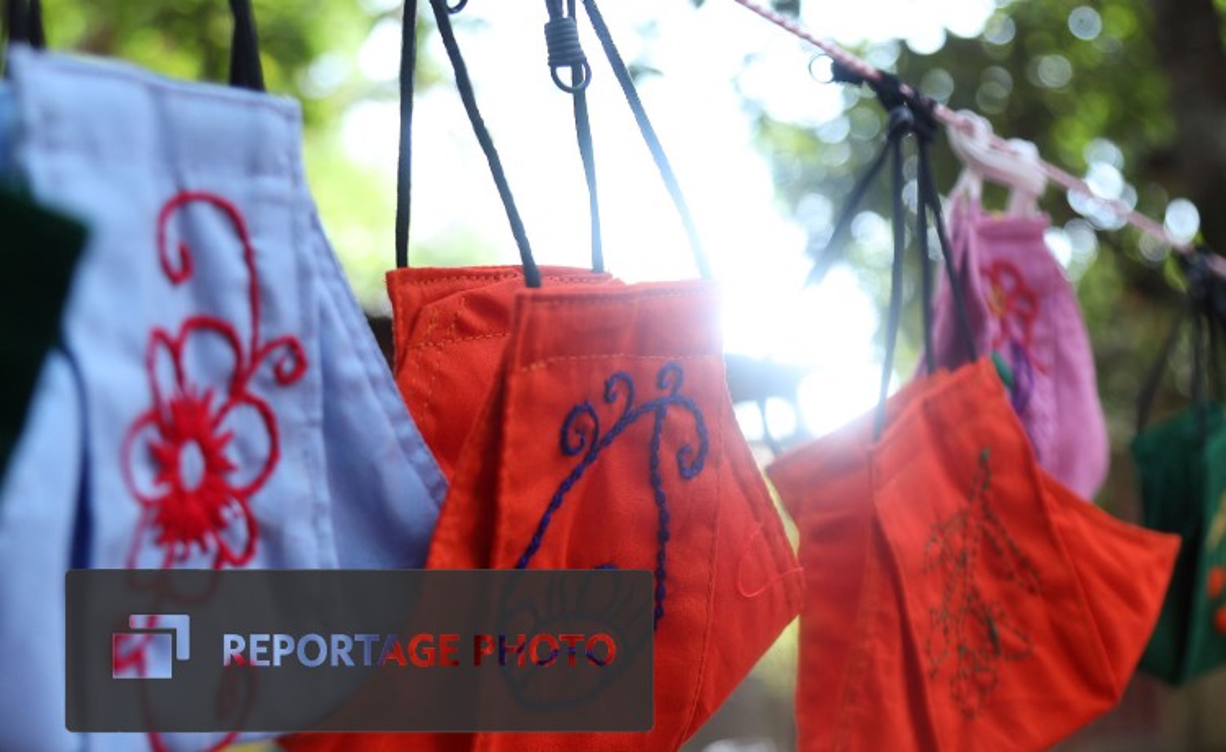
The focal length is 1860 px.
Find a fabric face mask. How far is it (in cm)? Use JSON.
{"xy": [1029, 339], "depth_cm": 63.8}
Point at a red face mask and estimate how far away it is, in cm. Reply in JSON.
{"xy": [456, 342], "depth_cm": 47.8}
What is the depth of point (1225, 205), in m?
0.839
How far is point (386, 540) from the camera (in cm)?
41.3
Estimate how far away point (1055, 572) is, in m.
0.564
